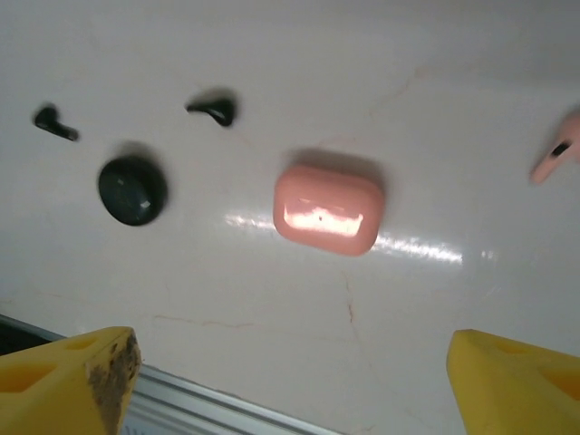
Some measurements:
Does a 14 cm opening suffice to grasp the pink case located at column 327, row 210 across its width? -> Yes.
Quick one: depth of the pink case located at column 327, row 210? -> Approximately 18.5 cm.
